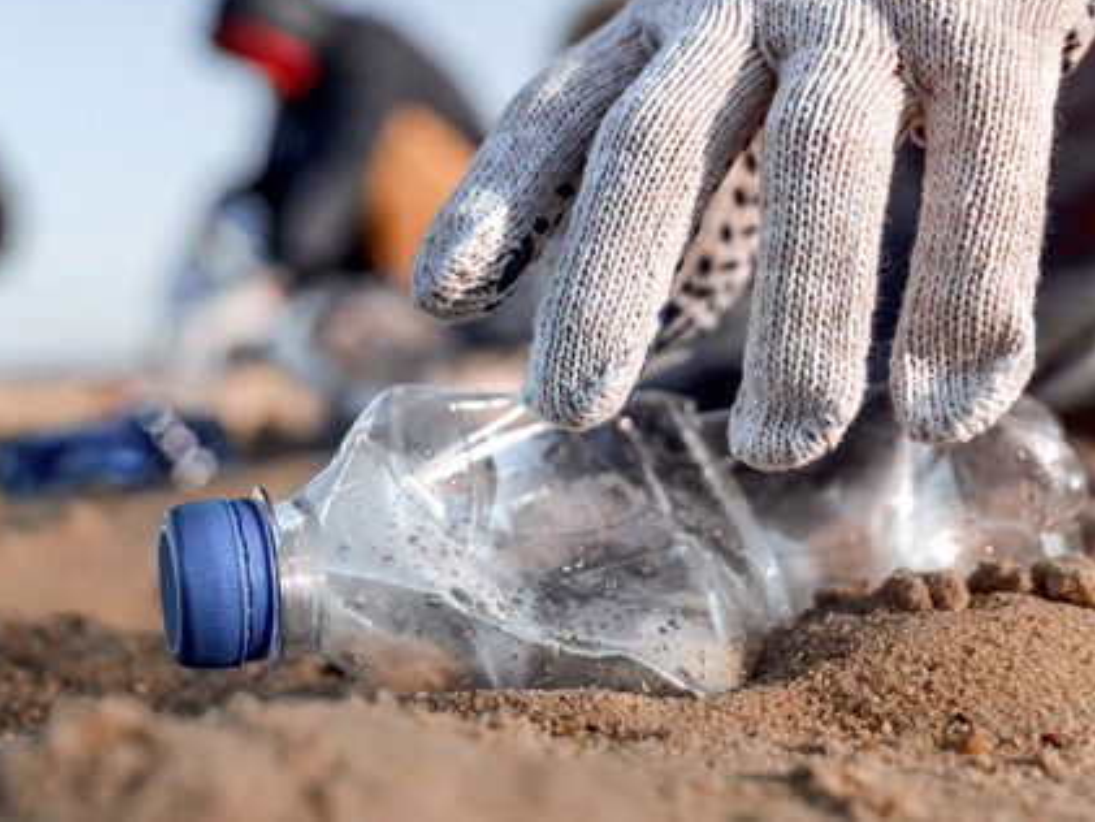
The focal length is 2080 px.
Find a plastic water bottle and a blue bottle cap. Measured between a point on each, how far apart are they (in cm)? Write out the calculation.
Plastic water bottle: pixel (589, 542), depth ≈ 43.8 cm
Blue bottle cap: pixel (219, 583), depth ≈ 37.2 cm
Offset in the image plane ≈ 7.1 cm
Depth offset = 43.8 - 37.2 = 6.6 cm
Distance = √(offset in the image plane² + depth offset²) = √(7.1² + 6.6²) = 9.7 cm
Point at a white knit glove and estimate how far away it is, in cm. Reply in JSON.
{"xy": [836, 76], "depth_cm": 38.2}
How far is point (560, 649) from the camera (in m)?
0.406
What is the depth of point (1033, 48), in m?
0.389
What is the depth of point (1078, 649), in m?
0.374
